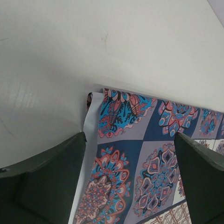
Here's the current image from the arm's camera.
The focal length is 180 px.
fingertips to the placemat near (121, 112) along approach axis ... 3.1 cm
